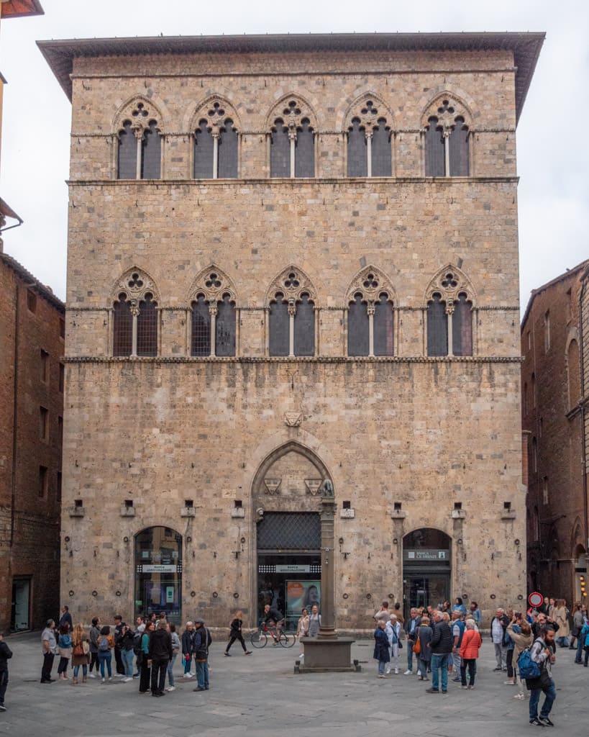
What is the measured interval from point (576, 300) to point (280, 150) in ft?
41.2

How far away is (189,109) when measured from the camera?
112ft

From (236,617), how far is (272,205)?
44.7 ft

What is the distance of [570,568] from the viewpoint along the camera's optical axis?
3728 centimetres

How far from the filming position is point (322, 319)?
107ft

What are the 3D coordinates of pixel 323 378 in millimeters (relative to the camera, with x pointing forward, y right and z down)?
(32375, 941, 310)

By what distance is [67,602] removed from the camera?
31.5 metres

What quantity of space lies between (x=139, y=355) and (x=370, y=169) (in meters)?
9.77

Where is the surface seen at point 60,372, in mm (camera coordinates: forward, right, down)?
(41000, -9446, 160)

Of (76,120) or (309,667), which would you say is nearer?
(309,667)

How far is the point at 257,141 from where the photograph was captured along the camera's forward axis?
33781mm

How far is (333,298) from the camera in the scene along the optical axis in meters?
32.8

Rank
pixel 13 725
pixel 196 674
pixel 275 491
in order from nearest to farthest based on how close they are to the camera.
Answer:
1. pixel 13 725
2. pixel 196 674
3. pixel 275 491

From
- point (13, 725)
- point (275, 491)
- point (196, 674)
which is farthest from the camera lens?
point (275, 491)

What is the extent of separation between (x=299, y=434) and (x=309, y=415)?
67 cm

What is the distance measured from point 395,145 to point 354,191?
2.11m

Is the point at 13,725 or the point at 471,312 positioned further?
the point at 471,312

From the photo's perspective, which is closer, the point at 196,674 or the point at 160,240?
the point at 196,674

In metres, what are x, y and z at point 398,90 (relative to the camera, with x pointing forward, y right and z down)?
(33.97, 3.47, -9.31)

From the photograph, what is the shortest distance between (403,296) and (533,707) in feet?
59.2

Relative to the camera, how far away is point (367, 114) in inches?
1337

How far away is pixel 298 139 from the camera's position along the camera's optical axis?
33969 millimetres

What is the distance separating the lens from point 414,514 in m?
31.6
